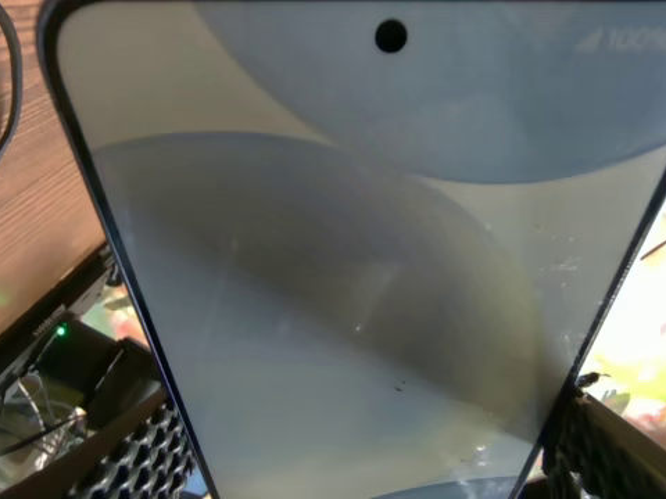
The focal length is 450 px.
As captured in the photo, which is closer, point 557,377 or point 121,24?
point 121,24

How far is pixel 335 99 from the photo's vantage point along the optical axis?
0.051 meters

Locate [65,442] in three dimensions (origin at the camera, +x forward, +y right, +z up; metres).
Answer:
(0.469, -0.273, -0.198)

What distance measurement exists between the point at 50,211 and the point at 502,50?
0.416 metres

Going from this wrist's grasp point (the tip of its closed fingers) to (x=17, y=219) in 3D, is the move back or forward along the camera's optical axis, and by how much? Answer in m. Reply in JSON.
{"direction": "forward", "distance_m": 0.243}

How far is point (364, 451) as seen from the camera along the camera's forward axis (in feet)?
0.290

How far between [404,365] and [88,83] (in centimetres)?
5.9

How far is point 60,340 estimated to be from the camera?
464 mm

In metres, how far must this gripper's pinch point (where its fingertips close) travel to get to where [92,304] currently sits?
0.550

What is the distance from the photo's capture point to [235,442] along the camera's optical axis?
0.287ft

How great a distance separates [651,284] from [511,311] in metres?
1.098

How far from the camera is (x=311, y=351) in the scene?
7.3cm

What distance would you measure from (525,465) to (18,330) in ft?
1.628

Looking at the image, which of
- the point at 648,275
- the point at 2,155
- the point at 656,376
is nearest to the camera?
the point at 2,155

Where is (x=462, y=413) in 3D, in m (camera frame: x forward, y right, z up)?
(0.080, 0.023, -0.030)

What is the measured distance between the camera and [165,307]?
0.069 m

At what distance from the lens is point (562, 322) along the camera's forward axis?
0.226 feet

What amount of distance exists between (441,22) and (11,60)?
10.64 inches

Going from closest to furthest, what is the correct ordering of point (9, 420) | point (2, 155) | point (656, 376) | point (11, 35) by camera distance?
point (11, 35) → point (2, 155) → point (9, 420) → point (656, 376)

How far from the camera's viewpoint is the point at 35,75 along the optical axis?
0.260 m

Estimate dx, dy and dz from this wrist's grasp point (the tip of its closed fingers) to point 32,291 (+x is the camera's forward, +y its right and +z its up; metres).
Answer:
(0.352, -0.295, -0.007)

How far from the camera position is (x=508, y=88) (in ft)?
0.160

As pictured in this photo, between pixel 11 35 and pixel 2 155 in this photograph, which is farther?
pixel 2 155

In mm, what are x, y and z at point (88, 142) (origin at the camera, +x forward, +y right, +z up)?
(55, -29, 13)

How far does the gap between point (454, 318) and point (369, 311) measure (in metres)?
0.013

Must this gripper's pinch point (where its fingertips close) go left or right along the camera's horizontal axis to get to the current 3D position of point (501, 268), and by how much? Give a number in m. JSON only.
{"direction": "right", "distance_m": 0.021}

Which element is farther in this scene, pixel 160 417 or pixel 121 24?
pixel 160 417
